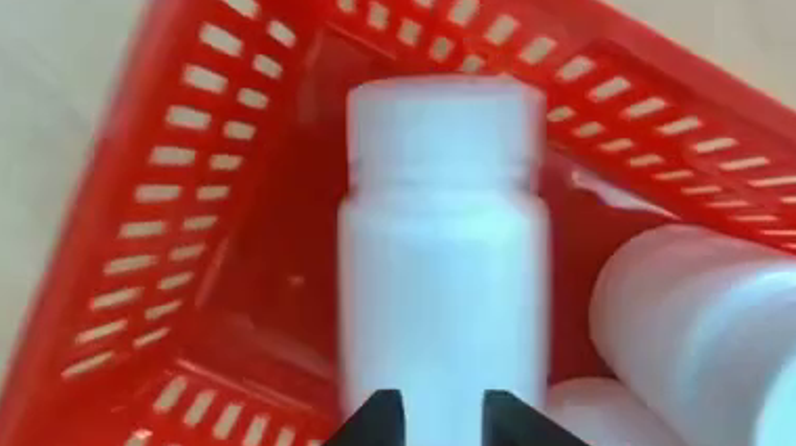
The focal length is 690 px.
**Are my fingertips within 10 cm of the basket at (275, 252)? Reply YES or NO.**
YES

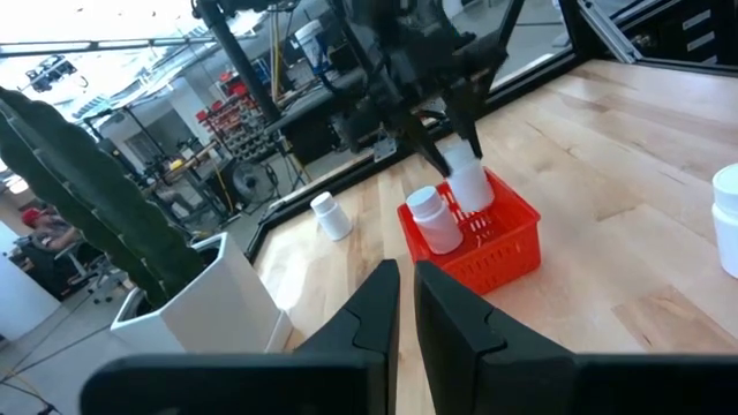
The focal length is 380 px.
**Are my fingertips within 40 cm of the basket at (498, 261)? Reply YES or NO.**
YES

